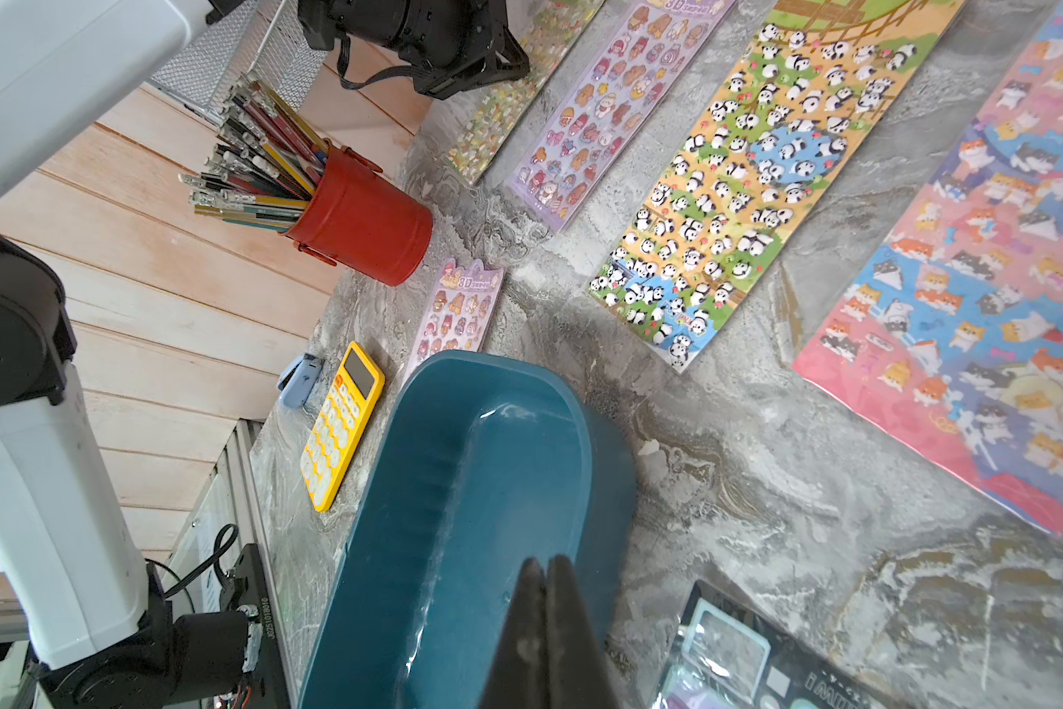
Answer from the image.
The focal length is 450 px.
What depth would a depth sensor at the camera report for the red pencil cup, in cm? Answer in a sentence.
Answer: The distance between the lens and the red pencil cup is 43.3 cm.
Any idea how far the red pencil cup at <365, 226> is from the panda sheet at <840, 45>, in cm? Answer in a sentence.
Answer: The straight-line distance between the red pencil cup at <365, 226> and the panda sheet at <840, 45> is 38.6 cm.
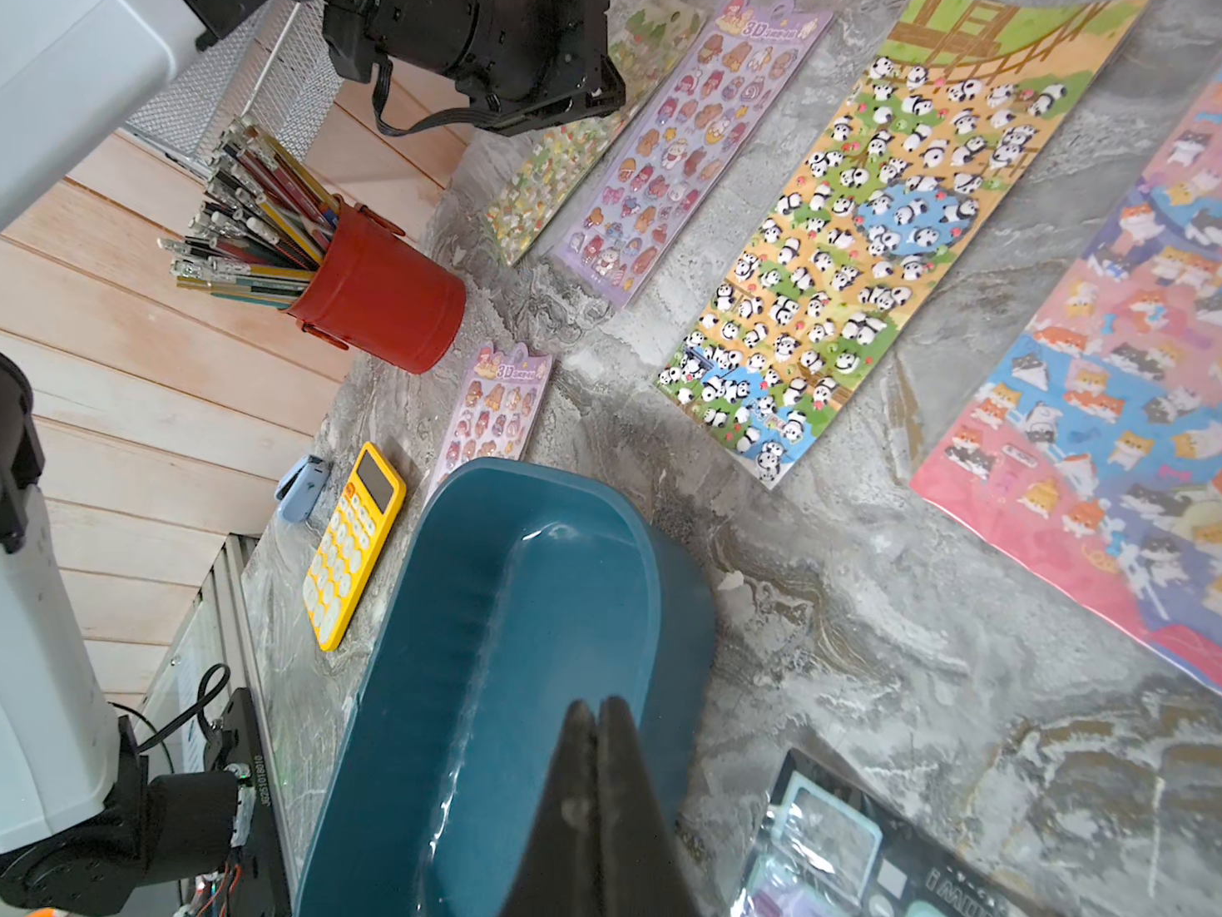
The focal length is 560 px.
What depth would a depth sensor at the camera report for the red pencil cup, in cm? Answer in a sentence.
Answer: The distance between the lens and the red pencil cup is 43.2 cm.
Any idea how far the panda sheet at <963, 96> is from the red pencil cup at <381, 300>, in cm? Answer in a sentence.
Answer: The straight-line distance between the panda sheet at <963, 96> and the red pencil cup at <381, 300> is 38.3 cm.
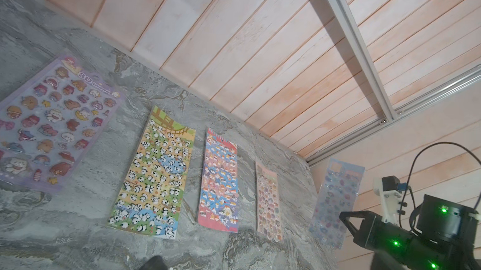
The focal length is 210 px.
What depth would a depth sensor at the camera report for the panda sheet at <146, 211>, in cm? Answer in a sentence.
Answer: The distance between the lens and the panda sheet at <146, 211> is 31.8 cm.
